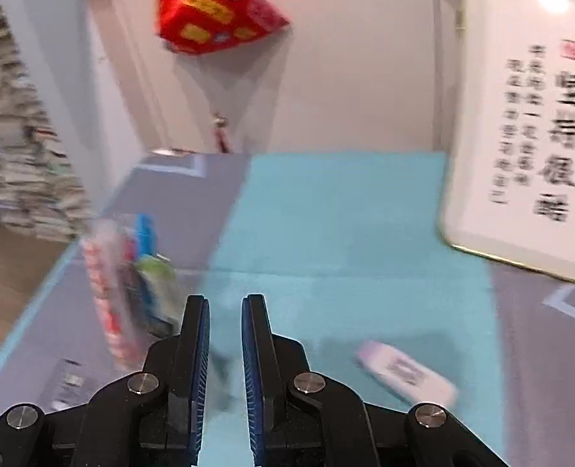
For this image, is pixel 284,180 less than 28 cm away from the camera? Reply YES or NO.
NO
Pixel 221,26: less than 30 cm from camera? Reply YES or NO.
NO
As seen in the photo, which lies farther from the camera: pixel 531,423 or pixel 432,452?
pixel 531,423
